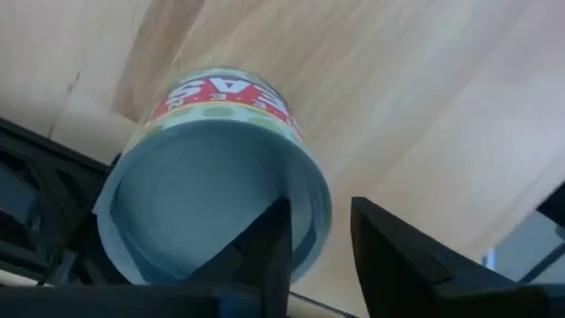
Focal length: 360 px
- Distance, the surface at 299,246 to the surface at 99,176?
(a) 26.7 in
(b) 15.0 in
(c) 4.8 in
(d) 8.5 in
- (c) 4.8 in
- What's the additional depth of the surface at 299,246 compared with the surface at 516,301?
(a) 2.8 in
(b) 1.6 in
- (a) 2.8 in
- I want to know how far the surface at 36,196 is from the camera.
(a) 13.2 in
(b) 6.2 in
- (b) 6.2 in
